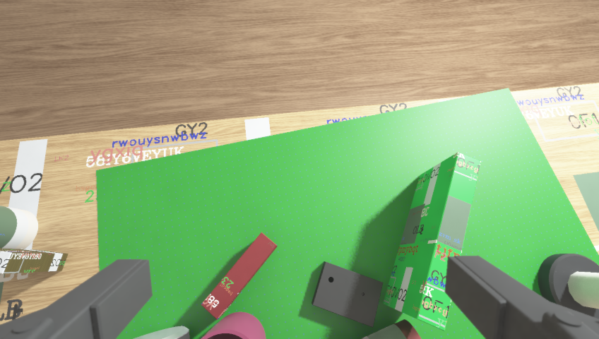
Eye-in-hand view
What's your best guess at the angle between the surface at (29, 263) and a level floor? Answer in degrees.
90
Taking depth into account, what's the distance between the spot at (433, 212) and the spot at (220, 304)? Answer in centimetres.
27.3
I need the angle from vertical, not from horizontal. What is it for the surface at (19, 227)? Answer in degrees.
0
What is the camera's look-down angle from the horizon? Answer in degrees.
72
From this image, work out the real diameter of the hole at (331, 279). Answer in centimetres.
0.7
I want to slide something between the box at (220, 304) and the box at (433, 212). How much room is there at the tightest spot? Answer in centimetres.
15.7
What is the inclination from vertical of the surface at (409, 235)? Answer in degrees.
0
